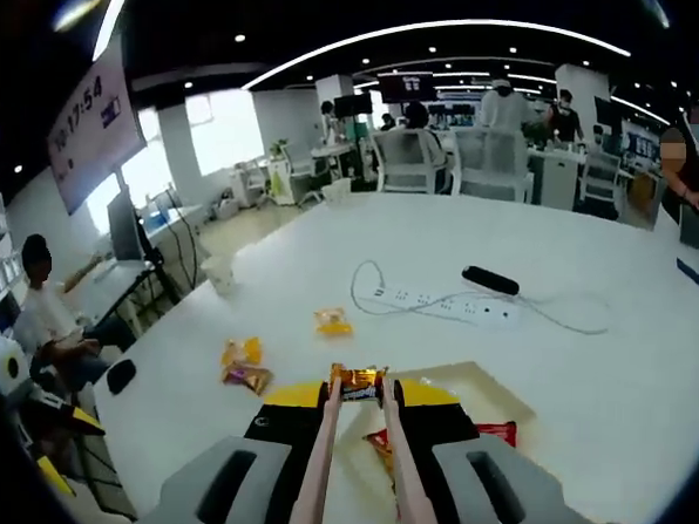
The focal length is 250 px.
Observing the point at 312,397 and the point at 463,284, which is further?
the point at 463,284

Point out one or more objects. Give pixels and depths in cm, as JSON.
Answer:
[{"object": "orange snack packet", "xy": [358, 382], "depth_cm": 11.7}, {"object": "black remote", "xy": [489, 280], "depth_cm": 40.6}, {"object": "white power strip", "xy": [452, 304], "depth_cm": 39.7}, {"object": "beige container", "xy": [481, 386], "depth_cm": 24.1}]

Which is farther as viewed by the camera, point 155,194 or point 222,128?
point 222,128

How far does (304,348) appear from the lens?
376 mm

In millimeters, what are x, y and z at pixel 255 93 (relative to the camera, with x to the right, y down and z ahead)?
(-2238, -3902, 4467)

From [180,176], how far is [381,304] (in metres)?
4.830

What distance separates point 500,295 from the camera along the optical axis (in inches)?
15.14

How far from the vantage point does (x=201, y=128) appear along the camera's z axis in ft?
12.233

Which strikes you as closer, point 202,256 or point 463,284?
point 463,284

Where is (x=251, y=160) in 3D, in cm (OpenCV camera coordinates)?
(-195.6, -201.5, 435.0)

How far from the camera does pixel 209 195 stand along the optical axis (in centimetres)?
421.6

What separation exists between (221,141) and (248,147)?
68.3 centimetres

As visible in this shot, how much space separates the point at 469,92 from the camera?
4.625 m

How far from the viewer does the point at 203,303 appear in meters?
0.544

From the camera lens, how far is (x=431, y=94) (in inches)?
83.96

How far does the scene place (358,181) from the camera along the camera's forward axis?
3737 millimetres

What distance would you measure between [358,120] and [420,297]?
13.347 feet

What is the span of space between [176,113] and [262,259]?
4.851 metres
